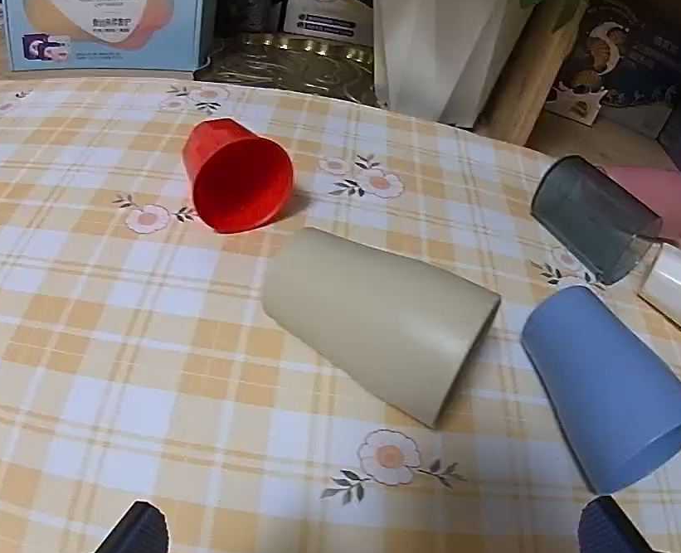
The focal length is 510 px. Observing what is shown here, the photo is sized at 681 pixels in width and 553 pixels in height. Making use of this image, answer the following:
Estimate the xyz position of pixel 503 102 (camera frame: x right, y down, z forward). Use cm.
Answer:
(17.5, -19.8, 52.5)

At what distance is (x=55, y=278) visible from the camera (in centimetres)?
28.0

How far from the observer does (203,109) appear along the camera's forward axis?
1.468ft

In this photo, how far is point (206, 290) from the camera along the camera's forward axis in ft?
0.963

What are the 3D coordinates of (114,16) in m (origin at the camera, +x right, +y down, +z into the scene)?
(-0.267, -0.319, 0.510)

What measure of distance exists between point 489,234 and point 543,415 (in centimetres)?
16.1

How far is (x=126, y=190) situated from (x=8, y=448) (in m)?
0.206

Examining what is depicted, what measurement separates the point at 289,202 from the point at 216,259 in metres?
0.078

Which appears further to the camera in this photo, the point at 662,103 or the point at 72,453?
the point at 662,103

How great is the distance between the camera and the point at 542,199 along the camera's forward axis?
395mm

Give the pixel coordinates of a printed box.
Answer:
(117, 1)

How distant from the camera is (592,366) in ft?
0.770

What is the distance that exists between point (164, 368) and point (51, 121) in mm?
308

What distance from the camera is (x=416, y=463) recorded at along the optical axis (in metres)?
0.237

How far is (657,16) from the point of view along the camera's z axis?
2.007 feet

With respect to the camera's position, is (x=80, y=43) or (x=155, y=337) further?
(x=80, y=43)

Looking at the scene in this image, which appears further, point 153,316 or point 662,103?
point 662,103

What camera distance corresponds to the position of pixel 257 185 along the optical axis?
0.341 meters
